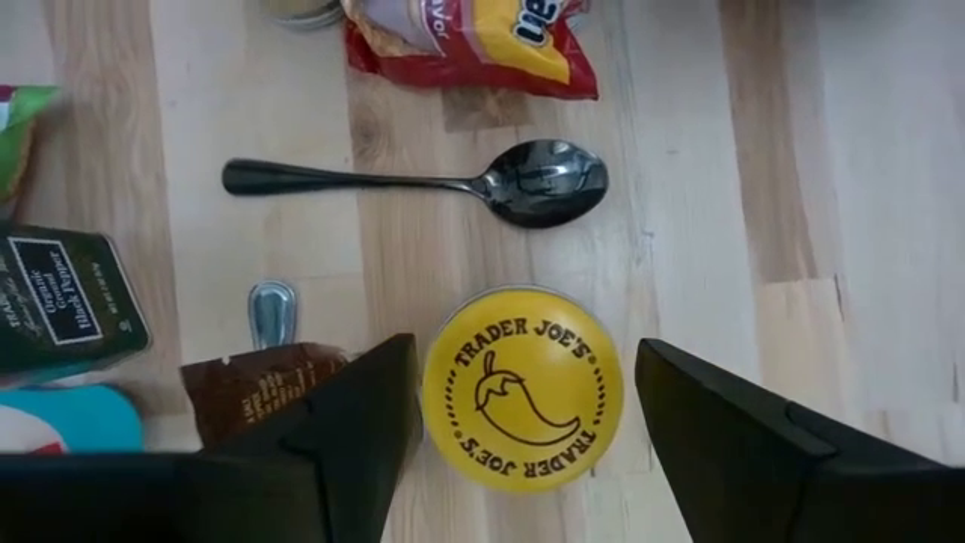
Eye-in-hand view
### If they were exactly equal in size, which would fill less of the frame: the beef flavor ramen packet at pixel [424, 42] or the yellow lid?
the beef flavor ramen packet

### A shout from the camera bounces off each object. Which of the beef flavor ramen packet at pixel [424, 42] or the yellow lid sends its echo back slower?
the beef flavor ramen packet

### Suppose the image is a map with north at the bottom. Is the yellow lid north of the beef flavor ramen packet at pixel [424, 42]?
yes

